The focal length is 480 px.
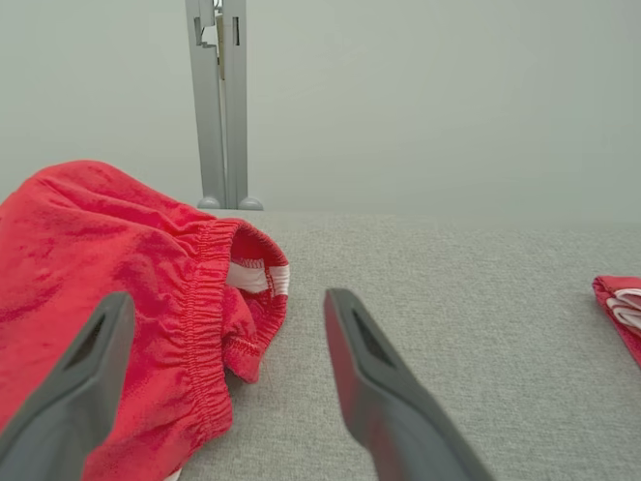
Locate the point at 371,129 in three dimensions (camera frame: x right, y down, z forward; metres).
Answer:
(0.068, -0.156, 0.710)

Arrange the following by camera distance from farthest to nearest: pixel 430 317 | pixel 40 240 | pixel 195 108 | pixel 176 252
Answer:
pixel 195 108
pixel 430 317
pixel 176 252
pixel 40 240

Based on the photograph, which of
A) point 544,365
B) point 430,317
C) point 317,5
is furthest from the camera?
point 317,5

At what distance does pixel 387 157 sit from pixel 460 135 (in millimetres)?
98

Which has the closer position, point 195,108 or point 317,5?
point 317,5

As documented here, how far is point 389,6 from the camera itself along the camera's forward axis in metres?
0.633

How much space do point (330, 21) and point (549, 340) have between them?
0.483m

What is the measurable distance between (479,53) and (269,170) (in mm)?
309

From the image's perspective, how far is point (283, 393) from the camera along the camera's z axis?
25.8cm

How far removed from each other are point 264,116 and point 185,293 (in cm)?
51.7

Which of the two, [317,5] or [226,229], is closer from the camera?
[226,229]

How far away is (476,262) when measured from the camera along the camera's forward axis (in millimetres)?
394

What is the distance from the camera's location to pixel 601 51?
0.666 m

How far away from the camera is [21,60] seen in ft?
2.108

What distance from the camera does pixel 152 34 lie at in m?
0.635

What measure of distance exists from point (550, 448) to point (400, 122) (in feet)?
1.719

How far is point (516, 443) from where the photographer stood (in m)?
0.252

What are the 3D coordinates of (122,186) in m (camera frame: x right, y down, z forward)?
(-0.102, -0.029, 0.235)

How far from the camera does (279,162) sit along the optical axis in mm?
734

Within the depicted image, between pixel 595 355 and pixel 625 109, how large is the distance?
1.656 ft

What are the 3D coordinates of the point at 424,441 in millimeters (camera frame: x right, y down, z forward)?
(15, 30, 74)

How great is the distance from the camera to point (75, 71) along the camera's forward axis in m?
0.655

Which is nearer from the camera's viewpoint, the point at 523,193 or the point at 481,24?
the point at 481,24
